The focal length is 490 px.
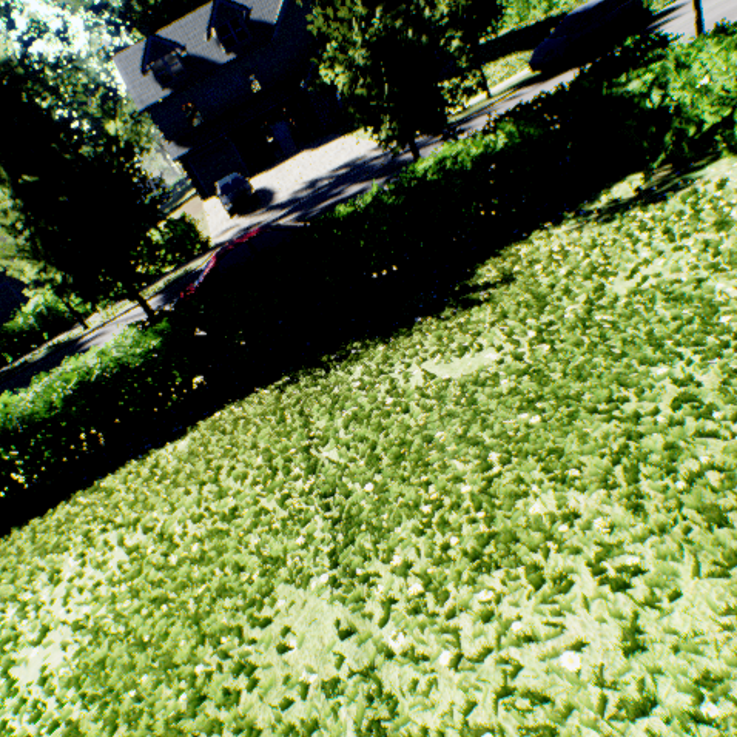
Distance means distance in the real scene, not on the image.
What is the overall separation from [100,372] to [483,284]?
21.2ft

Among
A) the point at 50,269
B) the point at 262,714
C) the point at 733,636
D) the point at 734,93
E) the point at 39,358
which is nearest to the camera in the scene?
the point at 733,636

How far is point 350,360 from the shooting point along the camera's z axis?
7337 millimetres

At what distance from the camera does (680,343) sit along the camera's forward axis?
4.27m

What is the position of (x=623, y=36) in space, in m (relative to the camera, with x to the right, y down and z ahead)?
(10.31, -13.53, 20.76)

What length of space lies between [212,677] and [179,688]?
0.87ft

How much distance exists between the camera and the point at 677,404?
3616mm

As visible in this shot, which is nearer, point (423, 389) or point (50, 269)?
point (423, 389)

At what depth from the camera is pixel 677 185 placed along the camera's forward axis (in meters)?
7.36

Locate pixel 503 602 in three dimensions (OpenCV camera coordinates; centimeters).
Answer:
(75, 131, 284)

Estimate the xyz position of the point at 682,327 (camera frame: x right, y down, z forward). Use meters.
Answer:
(2.66, -0.35, 4.40)

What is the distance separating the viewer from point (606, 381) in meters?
4.25

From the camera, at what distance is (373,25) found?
879cm

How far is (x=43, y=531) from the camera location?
7.21 meters

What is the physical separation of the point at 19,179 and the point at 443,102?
8.73m

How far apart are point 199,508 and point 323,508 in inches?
75.2

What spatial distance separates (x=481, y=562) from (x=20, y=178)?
1000 cm

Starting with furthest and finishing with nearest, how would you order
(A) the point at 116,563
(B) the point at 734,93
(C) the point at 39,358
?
(C) the point at 39,358 > (B) the point at 734,93 > (A) the point at 116,563

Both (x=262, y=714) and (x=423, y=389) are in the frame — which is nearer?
(x=262, y=714)

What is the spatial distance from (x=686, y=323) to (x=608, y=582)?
2.81 meters

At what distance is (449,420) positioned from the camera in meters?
4.74

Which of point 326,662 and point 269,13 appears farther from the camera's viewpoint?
point 269,13

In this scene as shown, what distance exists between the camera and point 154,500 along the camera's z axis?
6.33 meters
